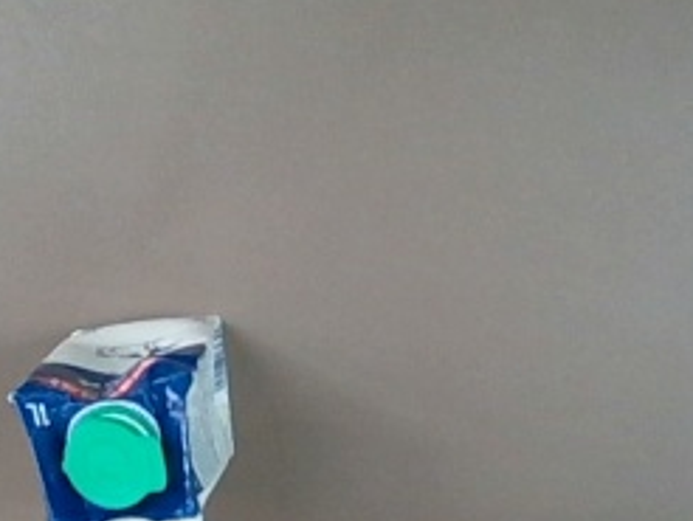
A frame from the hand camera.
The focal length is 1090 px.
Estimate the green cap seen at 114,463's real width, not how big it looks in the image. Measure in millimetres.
approx. 31 millimetres

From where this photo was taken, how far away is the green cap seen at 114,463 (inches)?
approx. 13.6 inches

